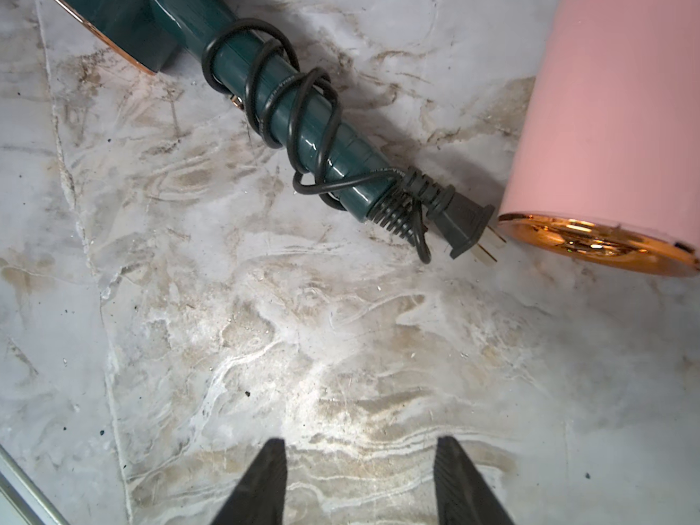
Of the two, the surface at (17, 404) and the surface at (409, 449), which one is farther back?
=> the surface at (17, 404)
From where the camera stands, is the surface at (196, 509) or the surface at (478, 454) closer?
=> the surface at (478, 454)
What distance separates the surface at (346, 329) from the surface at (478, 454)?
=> 9.6 cm
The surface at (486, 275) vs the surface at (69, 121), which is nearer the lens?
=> the surface at (486, 275)
